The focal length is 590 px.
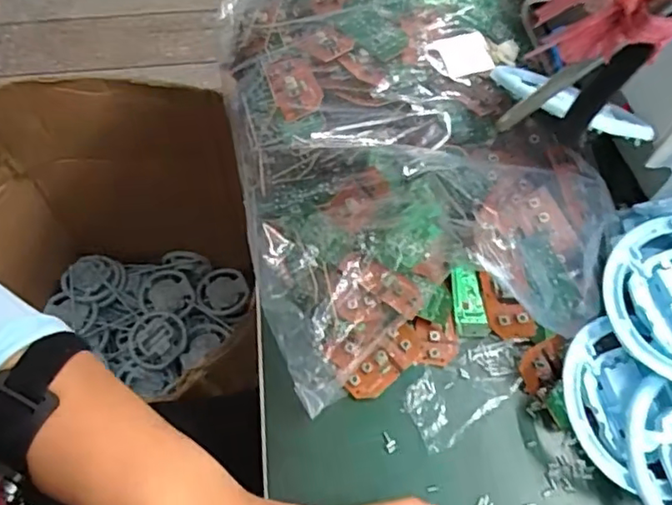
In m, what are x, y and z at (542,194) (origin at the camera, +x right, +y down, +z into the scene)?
(0.147, -0.041, 0.421)

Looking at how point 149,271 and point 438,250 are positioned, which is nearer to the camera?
point 438,250

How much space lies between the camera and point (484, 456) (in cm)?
38.0

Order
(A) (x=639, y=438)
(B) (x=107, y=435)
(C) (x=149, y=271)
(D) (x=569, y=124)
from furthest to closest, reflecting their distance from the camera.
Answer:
(C) (x=149, y=271), (A) (x=639, y=438), (D) (x=569, y=124), (B) (x=107, y=435)

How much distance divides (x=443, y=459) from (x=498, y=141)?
21.6 centimetres

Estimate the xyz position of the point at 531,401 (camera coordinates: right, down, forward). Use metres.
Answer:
(0.129, 0.097, 0.400)

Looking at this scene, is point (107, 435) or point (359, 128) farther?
point (359, 128)

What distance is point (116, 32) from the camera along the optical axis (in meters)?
1.548

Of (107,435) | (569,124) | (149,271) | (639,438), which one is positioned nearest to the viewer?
(107,435)

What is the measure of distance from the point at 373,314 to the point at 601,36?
230 millimetres

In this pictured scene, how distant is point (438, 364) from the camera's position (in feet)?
1.333

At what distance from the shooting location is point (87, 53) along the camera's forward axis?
56.50 inches

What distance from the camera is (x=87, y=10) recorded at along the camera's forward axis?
158.8 centimetres

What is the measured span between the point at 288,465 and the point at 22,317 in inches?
6.96

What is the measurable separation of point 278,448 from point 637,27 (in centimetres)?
30.3

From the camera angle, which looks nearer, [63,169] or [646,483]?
[646,483]

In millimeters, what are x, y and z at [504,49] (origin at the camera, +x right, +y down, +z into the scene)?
(124, -149, 426)

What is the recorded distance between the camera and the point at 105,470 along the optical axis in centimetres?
28.5

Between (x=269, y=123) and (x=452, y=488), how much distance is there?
255 millimetres

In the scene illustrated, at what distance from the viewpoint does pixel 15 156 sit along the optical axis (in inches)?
33.19

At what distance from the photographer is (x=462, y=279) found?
42.6 cm

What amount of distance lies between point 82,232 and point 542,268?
862mm

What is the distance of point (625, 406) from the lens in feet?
1.245
